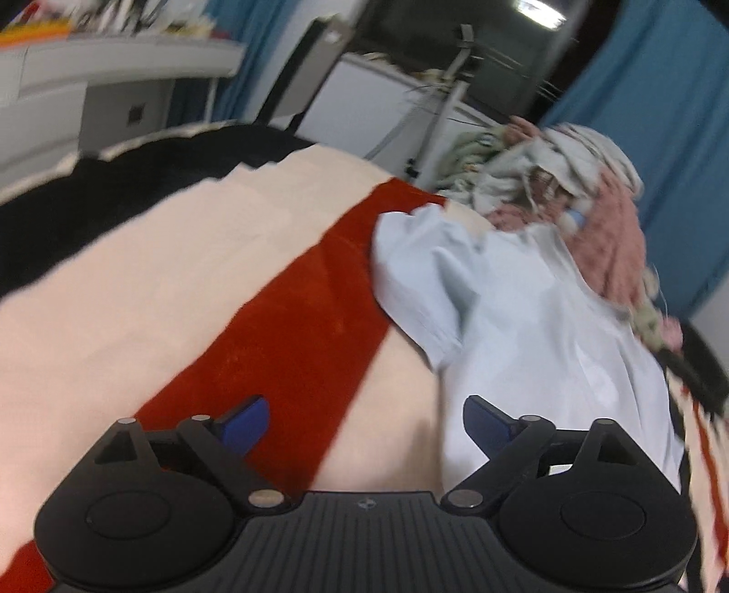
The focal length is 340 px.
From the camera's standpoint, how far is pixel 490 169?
0.978 m

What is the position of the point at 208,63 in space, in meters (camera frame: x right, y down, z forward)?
(-0.664, -1.077, 1.010)

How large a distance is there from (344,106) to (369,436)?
1543 mm

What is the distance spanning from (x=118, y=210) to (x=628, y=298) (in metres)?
1.225

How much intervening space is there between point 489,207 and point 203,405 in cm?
104.4

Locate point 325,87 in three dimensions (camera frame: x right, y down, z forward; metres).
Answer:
(-0.187, -1.069, 1.303)

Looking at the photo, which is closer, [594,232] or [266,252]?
[266,252]

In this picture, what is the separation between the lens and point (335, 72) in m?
1.254

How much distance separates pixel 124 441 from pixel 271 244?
20.4 cm

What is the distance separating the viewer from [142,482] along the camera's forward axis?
0.182 ft

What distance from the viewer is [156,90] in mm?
1204

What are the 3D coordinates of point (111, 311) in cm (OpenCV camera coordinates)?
(-14.5, -0.4, 15.4)

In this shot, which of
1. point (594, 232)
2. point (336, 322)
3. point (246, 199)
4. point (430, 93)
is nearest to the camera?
point (336, 322)

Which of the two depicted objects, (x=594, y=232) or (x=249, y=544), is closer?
(x=249, y=544)

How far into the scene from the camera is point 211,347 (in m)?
0.174

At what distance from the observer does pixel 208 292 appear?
0.199 metres

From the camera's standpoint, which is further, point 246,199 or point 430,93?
point 430,93

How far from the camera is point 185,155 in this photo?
276 millimetres

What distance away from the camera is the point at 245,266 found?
0.749 feet

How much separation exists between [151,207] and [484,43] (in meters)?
1.648

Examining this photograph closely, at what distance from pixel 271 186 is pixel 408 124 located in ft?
3.630

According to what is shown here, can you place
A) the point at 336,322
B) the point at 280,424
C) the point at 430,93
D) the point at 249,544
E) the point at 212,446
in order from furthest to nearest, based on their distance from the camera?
the point at 430,93, the point at 336,322, the point at 280,424, the point at 212,446, the point at 249,544

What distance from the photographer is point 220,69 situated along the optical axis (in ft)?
3.624
